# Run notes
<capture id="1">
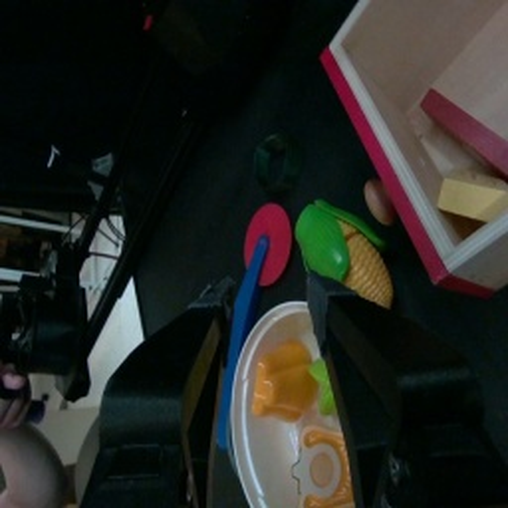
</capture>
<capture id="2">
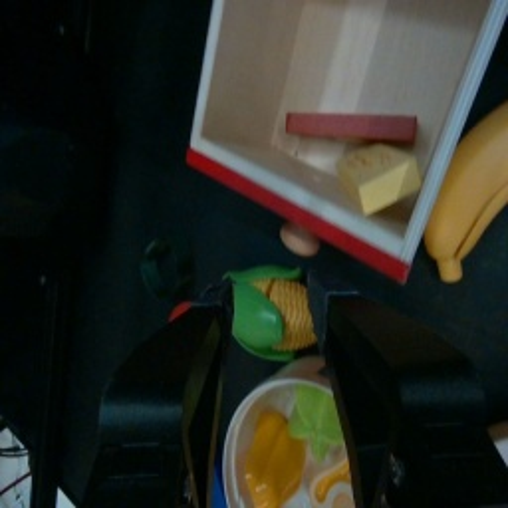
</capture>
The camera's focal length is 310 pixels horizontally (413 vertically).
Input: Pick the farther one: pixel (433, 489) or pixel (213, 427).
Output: Pixel (213, 427)
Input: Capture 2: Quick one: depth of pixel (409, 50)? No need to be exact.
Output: Approximately 0.20 m
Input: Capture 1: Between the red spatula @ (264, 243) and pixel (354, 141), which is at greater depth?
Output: The red spatula @ (264, 243)
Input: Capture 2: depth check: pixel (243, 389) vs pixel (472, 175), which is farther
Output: Pixel (243, 389)
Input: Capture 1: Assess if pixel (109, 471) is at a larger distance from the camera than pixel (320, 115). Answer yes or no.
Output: No
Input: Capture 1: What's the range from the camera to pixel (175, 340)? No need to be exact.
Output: Approximately 0.09 m
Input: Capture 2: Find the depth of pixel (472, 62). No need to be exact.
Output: Approximately 0.11 m
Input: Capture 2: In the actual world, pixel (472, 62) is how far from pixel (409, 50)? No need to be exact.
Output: Approximately 0.10 m
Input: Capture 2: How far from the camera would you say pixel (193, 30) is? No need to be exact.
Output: Approximately 0.27 m
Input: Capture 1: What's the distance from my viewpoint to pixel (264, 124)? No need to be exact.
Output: Approximately 0.35 m
